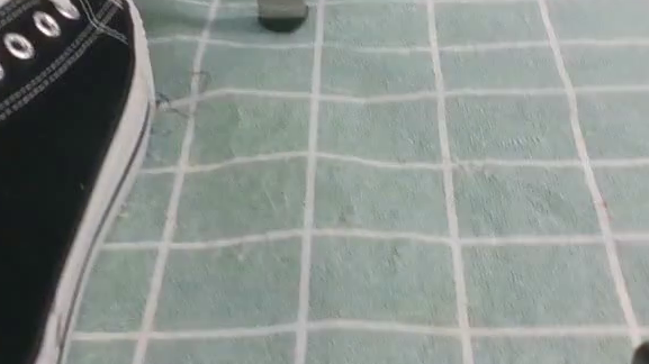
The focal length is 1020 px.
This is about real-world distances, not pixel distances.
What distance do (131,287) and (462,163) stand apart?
12.3 centimetres

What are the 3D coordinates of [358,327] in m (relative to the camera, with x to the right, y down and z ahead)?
(0.010, 0.043, 0.301)

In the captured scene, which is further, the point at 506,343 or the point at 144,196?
the point at 144,196

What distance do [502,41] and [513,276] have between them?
13.6 centimetres

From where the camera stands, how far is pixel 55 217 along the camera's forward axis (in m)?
0.284

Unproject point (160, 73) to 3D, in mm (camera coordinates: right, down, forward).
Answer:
(-67, -44, 411)

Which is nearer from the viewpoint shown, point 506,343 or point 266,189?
point 506,343

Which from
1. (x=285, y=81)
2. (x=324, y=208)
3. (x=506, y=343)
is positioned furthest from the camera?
(x=285, y=81)

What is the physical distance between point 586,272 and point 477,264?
3.2cm

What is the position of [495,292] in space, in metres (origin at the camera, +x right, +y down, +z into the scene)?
(0.051, 0.033, 0.310)

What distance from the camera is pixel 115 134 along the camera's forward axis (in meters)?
0.322

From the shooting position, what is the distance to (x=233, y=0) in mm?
454

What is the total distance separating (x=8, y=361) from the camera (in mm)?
252

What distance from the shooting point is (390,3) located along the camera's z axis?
0.448 meters

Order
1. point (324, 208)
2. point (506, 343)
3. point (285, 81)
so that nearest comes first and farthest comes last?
point (506, 343)
point (324, 208)
point (285, 81)

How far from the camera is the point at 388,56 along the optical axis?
16.31 inches

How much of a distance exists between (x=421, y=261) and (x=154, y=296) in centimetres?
8.4

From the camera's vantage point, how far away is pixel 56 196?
28.7 centimetres

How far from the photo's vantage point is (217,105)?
39.3 centimetres

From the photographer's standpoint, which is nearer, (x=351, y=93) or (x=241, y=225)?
(x=241, y=225)

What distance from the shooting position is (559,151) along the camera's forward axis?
36.2cm

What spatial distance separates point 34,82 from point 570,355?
17.4cm

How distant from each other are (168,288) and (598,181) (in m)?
0.148
